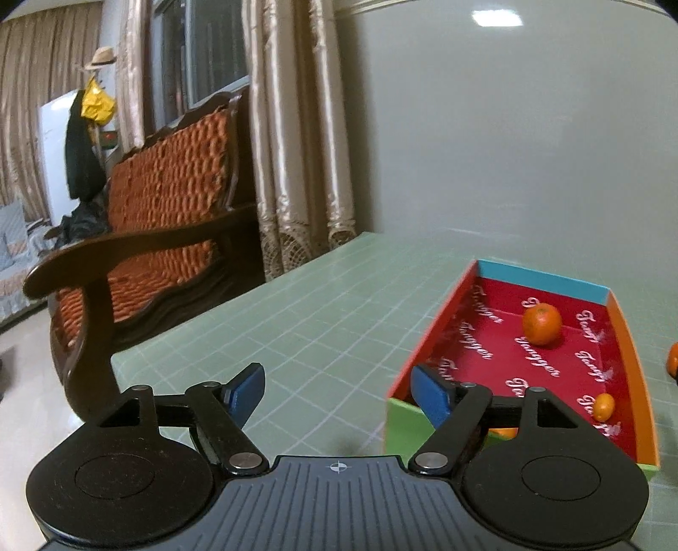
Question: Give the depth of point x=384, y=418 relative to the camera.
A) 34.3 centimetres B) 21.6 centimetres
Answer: B

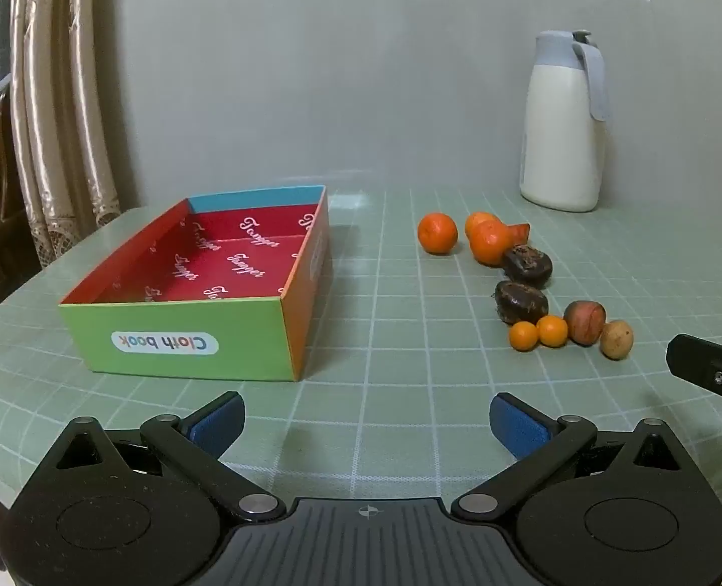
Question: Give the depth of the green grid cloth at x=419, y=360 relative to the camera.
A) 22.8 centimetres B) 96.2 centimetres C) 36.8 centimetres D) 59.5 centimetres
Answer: A

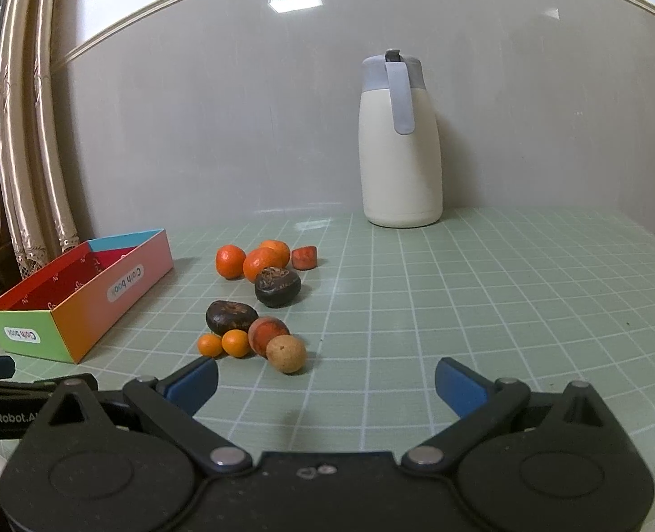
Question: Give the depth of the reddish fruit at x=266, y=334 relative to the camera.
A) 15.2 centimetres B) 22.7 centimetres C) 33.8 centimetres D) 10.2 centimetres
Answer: B

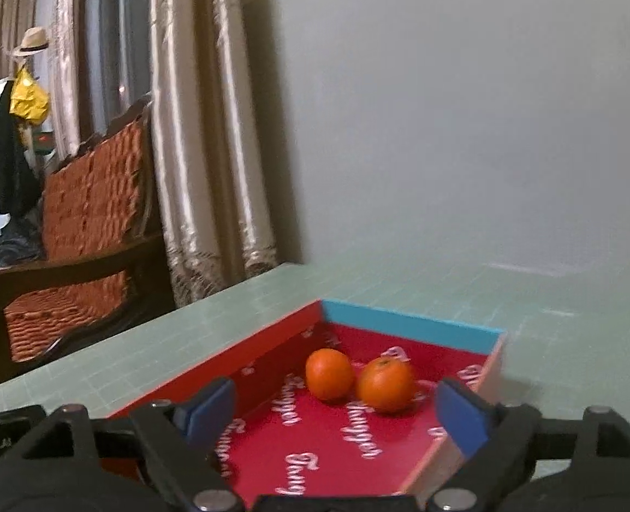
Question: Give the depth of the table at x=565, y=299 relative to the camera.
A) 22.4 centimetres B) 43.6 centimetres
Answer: B

